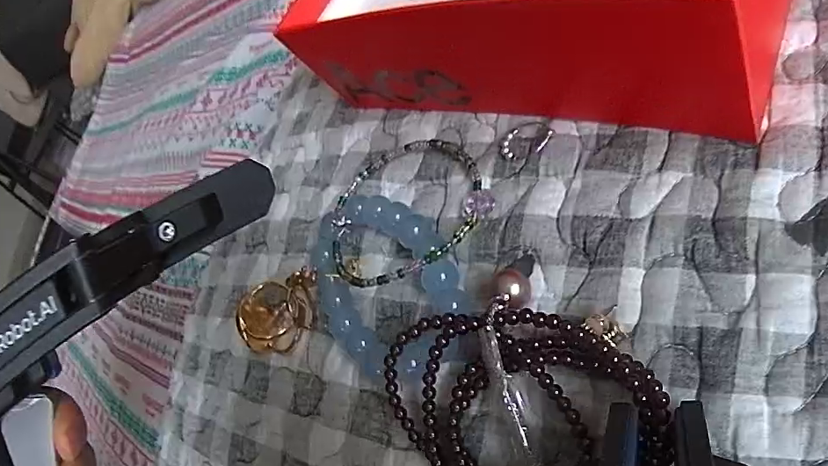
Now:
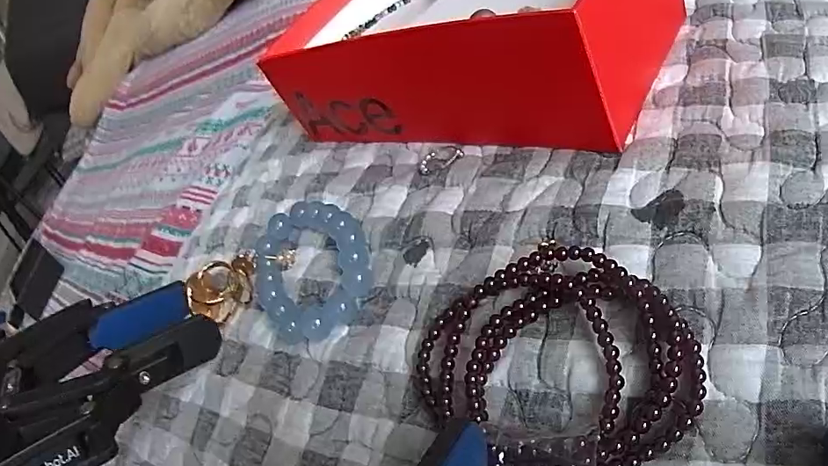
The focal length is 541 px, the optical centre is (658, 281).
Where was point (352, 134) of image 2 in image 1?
[405, 103]
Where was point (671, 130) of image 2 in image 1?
[814, 116]
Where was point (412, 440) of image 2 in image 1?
out of view
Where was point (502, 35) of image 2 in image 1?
[629, 13]
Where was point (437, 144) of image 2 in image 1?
[517, 118]
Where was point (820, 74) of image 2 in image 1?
out of view
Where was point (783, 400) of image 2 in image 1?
out of view
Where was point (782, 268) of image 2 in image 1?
out of view
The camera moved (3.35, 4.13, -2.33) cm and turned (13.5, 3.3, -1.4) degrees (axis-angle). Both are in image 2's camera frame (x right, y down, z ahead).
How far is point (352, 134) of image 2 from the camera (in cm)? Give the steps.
In image 1: (405, 103)
Lens distortion: too large to triangulate
Estimated depth ≈ 21.8 cm
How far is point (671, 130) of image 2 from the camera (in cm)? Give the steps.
In image 1: (814, 116)
Lens distortion: too large to triangulate
Estimated depth ≈ 18.2 cm
